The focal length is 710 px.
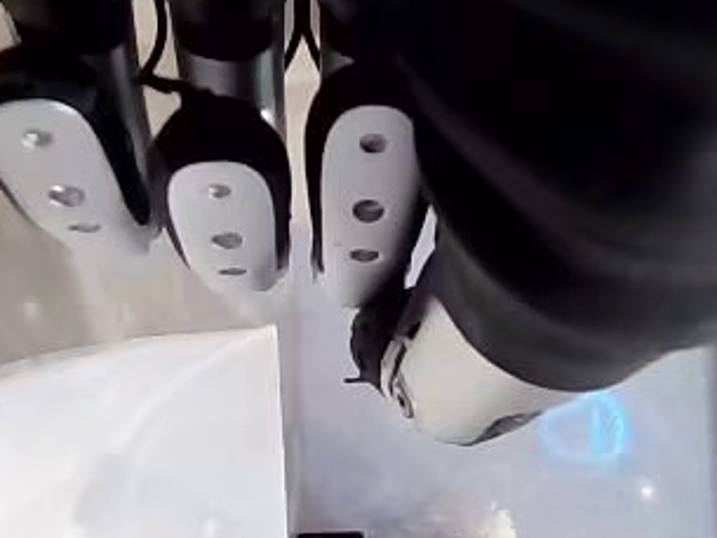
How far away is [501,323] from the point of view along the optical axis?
0.08 metres

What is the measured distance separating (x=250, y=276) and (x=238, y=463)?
0.29 metres

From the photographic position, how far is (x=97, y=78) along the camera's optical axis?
9.4 centimetres

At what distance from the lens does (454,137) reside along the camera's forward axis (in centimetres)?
6.7

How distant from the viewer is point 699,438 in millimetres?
501

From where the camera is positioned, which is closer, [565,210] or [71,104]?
[565,210]

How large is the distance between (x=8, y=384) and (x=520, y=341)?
111 mm

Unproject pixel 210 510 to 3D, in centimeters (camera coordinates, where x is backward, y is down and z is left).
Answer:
(-38.1, 13.3, 8.1)

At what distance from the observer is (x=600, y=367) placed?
79 mm

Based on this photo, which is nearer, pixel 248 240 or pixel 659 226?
pixel 659 226

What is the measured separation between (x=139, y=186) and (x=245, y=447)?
0.980 feet

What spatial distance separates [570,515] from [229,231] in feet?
1.51

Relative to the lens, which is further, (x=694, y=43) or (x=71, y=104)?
(x=71, y=104)

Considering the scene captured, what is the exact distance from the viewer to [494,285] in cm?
7.3

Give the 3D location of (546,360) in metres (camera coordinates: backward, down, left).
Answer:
(-0.079, 0.011, -0.021)

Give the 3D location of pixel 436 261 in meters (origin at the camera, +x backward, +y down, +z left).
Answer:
(-0.090, -0.001, -0.010)

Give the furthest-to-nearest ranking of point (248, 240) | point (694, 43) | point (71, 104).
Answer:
1. point (248, 240)
2. point (71, 104)
3. point (694, 43)

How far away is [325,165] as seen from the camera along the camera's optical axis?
0.10 metres

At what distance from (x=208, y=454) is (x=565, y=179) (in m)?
0.35

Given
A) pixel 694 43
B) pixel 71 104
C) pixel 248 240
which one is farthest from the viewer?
pixel 248 240

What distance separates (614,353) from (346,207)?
0.04m

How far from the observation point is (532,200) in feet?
0.20

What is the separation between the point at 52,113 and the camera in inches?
3.56
